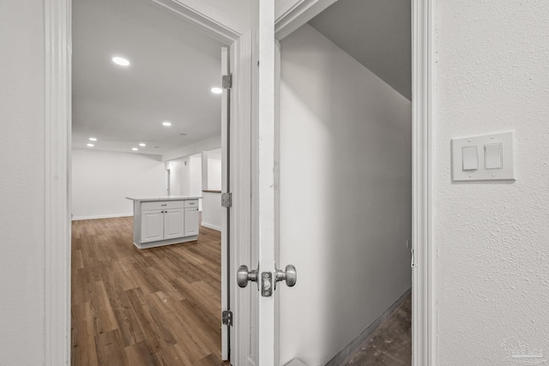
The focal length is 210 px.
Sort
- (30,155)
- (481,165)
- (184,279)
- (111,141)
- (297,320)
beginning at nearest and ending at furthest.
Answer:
(481,165) < (30,155) < (297,320) < (184,279) < (111,141)

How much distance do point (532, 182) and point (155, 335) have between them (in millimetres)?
2257

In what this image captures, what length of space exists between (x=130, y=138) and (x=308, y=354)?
6.49 meters

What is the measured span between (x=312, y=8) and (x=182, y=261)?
3439 millimetres

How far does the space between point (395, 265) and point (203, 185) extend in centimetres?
529

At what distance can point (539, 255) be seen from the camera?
493 mm

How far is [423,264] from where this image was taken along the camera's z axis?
0.64m

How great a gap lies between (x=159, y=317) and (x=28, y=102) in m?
1.88

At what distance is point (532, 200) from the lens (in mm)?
503

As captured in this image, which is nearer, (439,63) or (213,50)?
(439,63)

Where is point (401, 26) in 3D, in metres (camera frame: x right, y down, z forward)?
(0.83, -1.03, 1.39)

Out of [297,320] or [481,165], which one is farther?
[297,320]

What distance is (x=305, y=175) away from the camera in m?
1.41

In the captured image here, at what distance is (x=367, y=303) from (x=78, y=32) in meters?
3.28

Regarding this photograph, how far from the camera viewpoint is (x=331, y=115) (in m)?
1.57

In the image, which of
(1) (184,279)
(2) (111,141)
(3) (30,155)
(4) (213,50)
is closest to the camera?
(3) (30,155)

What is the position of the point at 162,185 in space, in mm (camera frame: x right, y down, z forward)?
(-4798, 110, 9117)

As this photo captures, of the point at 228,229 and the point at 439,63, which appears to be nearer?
the point at 439,63

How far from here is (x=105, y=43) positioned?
1866mm

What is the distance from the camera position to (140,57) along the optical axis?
2.09 metres

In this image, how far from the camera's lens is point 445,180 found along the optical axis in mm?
617

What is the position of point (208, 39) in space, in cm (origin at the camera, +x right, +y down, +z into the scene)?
(-56, -121, 180)

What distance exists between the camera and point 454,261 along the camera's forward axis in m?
0.60
